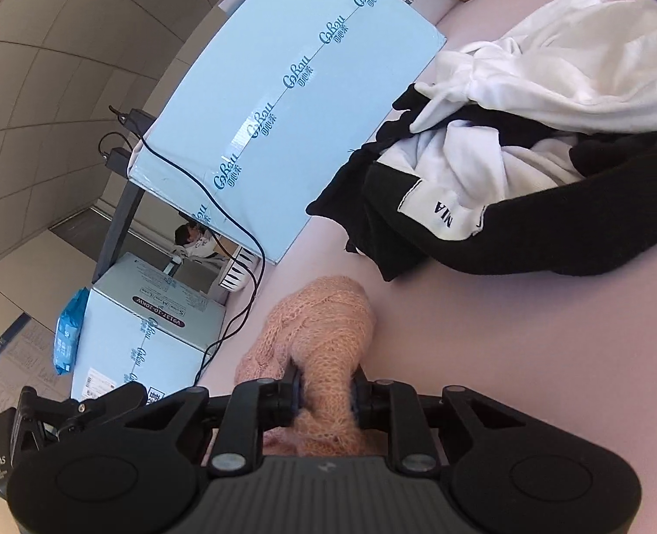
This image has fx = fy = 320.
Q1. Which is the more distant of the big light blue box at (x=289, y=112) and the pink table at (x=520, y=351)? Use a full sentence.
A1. Between the big light blue box at (x=289, y=112) and the pink table at (x=520, y=351), the one lying at greater depth is the big light blue box.

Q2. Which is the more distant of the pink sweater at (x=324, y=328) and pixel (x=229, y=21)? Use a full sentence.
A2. Between the pink sweater at (x=324, y=328) and pixel (x=229, y=21), the one lying at greater depth is pixel (x=229, y=21).

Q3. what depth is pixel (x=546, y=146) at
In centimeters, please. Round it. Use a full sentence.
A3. Looking through the camera, pixel (x=546, y=146) is about 12 centimeters away.

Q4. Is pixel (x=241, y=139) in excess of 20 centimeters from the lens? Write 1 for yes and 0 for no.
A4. 1

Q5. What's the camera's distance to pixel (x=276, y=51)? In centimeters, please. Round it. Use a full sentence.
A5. The range from the camera to pixel (x=276, y=51) is 38 centimeters.

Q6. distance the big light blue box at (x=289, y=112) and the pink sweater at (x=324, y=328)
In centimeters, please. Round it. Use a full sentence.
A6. The distance of the big light blue box at (x=289, y=112) from the pink sweater at (x=324, y=328) is about 38 centimeters.

